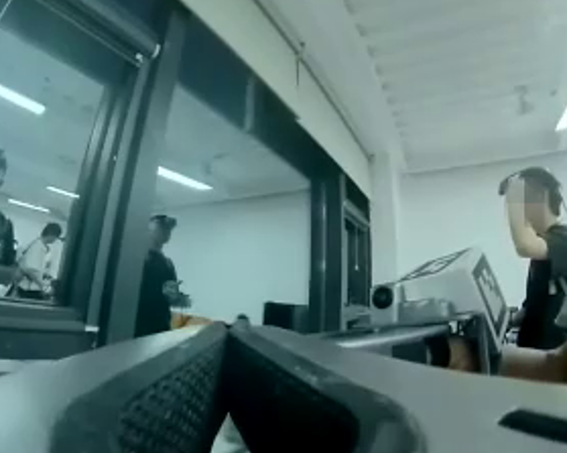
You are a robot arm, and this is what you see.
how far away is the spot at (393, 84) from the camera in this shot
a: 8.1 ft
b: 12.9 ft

a

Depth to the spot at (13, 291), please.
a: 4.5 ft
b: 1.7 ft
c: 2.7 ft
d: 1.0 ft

b

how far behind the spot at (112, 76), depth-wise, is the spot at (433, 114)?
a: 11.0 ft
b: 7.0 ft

b

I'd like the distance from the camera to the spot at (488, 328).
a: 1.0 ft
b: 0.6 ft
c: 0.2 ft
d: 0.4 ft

b

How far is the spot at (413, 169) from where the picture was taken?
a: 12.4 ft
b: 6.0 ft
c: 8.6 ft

a

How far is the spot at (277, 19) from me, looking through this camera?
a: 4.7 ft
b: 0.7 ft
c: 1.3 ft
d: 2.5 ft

a

